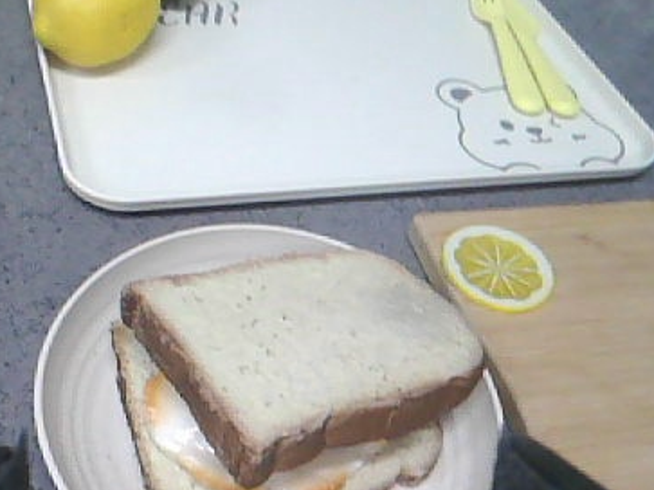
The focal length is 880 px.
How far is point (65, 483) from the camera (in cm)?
33.2
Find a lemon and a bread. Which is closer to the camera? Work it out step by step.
Lemon: pixel (492, 263), depth ≈ 46.5 cm
Bread: pixel (303, 353), depth ≈ 35.4 cm
Compare the depths: 35.4 < 46.5
Answer: bread
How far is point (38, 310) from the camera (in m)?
0.416
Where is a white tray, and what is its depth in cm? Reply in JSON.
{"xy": [319, 71], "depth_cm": 59.8}
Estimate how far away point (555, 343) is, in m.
0.445
